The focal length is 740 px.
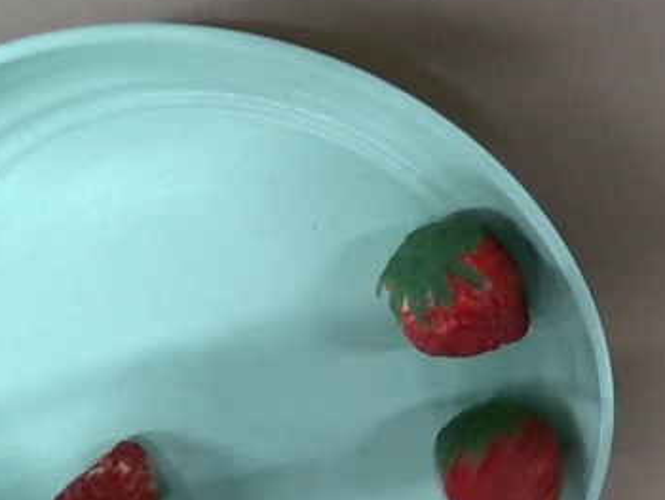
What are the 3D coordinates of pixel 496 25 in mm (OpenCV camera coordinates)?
(37, -51, 164)

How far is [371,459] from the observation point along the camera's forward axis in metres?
0.207

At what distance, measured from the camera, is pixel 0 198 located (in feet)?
0.603

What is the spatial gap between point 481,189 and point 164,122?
0.074 metres

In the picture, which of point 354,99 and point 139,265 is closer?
point 354,99

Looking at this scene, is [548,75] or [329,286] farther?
[329,286]

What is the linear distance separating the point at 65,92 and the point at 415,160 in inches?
3.03

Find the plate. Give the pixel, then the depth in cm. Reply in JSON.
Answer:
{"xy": [38, 242], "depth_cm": 19.0}

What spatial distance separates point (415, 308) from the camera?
0.165m

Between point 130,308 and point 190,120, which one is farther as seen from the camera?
point 130,308

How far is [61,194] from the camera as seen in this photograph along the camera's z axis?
7.23 inches

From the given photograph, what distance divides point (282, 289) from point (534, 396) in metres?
0.071

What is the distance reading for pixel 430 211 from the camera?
17.4 centimetres

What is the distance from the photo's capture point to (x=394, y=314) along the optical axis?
6.76 inches

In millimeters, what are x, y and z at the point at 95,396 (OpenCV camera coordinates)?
(-63, 40, 206)

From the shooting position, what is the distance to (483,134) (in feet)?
0.572

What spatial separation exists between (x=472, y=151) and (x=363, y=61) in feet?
0.122

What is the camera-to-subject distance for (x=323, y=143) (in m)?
0.171
